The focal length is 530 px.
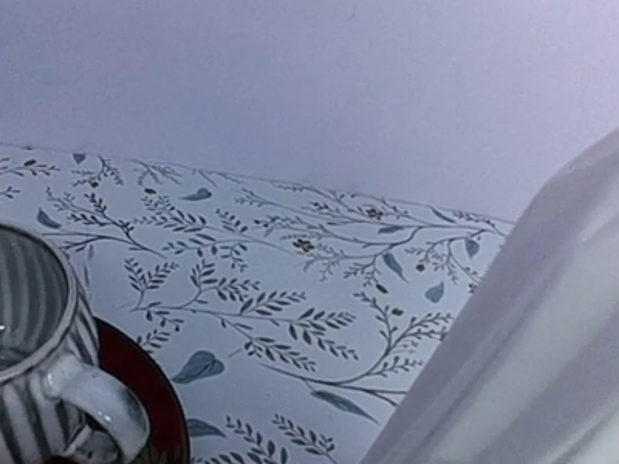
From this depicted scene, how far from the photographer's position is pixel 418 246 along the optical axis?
1.430 feet

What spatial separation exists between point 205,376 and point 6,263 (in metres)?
0.121

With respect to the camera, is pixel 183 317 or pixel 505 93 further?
pixel 505 93

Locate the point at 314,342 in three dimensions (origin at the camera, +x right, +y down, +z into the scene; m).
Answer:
(0.003, 0.067, 0.316)

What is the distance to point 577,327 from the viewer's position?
8.3 cm

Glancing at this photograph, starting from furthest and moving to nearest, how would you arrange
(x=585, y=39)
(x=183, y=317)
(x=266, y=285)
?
(x=585, y=39)
(x=266, y=285)
(x=183, y=317)

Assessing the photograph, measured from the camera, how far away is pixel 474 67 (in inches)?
16.34

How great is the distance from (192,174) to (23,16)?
7.41 inches

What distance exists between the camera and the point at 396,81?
415 millimetres

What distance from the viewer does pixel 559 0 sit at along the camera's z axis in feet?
1.258

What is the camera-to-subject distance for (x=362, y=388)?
296mm

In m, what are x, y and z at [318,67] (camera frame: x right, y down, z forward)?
(0.006, -0.129, 0.400)

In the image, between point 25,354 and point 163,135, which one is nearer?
point 25,354

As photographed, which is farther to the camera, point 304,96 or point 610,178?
point 304,96

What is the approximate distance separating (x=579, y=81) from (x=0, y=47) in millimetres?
493

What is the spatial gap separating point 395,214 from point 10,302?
1.098 ft

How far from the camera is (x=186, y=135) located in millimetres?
417

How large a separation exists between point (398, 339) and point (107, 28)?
0.996 feet

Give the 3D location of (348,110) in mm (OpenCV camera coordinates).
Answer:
(32, -100, 426)

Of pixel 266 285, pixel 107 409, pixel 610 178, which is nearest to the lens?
pixel 610 178

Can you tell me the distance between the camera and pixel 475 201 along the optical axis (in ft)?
1.658

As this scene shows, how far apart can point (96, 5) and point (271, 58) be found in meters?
0.138

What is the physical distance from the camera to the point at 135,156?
42.2 cm
